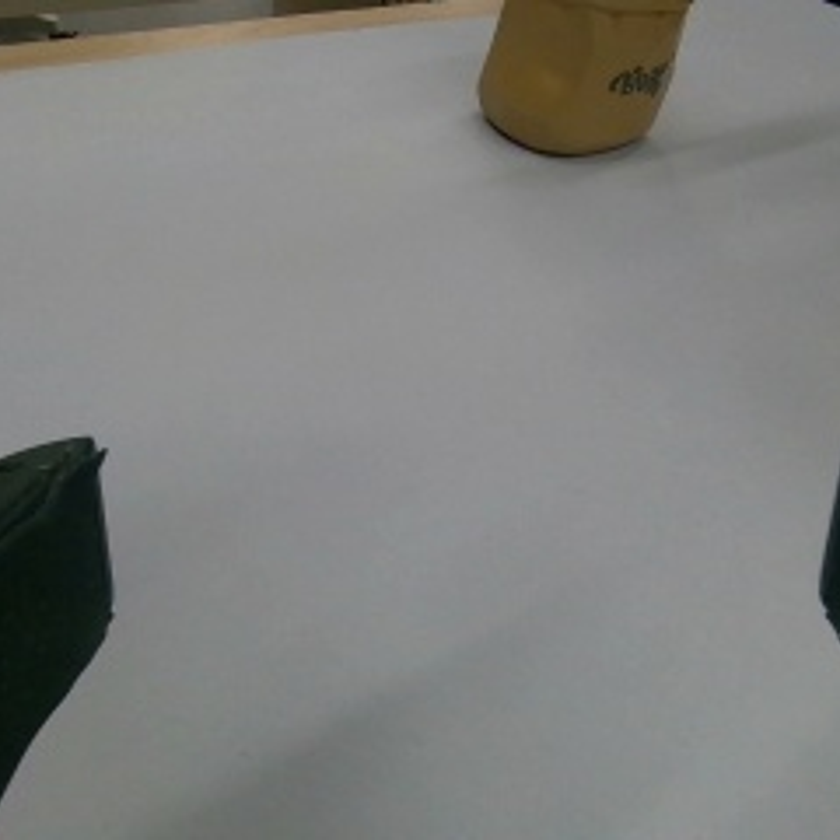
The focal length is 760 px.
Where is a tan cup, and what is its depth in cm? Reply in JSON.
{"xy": [579, 68], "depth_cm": 30.7}
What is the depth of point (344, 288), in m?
0.246
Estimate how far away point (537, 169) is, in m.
0.323
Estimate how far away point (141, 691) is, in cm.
14.4
